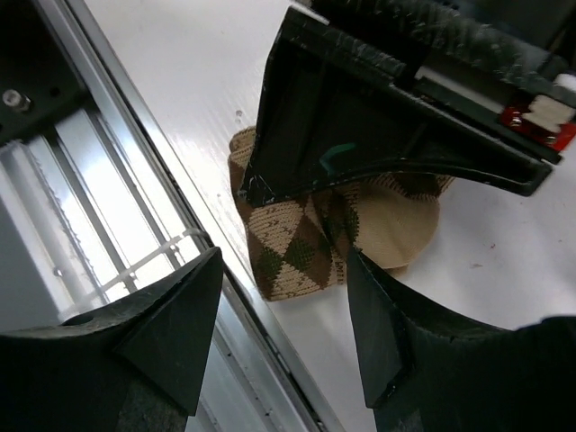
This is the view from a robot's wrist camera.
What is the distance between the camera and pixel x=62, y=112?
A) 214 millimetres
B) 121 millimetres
A) 214 millimetres
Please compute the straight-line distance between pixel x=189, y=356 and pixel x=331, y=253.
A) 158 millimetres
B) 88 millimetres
B) 88 millimetres
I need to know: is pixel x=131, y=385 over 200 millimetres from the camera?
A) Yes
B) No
B) No
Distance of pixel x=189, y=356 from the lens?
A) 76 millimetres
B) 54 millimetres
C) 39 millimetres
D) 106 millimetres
D) 106 millimetres
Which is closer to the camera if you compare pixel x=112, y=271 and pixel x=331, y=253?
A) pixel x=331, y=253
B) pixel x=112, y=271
A) pixel x=331, y=253
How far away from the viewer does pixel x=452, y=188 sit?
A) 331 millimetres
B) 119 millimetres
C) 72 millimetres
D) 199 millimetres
D) 199 millimetres
